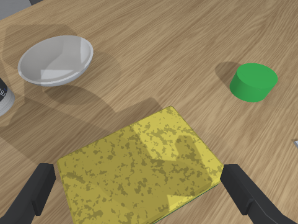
Across and up/down, how far is the sponge at (x=135, y=179) from where the TCP is pointing in mm? No need to be exact.
=> 0 mm to the left, 23 mm down.
Left or right: where is the bowl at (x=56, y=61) relative to the jaws?
=> Left.
Is the bowl beyond where the jaws end up after a 90 mm advance along their pointing direction? Reply YES or NO.
=> YES.
how much further does the gripper need to advance to be level with the sponge at (x=135, y=179)
In mm, please. No need to be exact.
=> Around 16 mm.
In the wrist-mounted camera's picture, how far above or below the tool's aim does the bowl appear in mm? No need to be exact.
=> 27 mm up.
